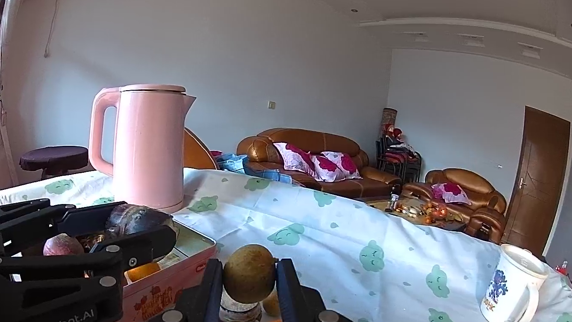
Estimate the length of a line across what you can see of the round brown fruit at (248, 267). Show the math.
Real span ~ 2.8 cm
Endpoints: (247, 303), (250, 244)
Apparent span = sqrt((250 - 247)**2 + (303 - 244)**2) = 59 px
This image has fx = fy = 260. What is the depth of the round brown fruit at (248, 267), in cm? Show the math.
Distance = focal length * real span / apparent span = 260 * 2.8 / 59 = 12.3 cm
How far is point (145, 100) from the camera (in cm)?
39.0
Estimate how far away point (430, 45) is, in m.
3.00
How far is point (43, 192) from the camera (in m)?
0.41
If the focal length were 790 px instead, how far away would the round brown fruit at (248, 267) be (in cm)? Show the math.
Distance = focal length * real span / apparent span = 790 * 2.8 / 59 = 37.5 cm
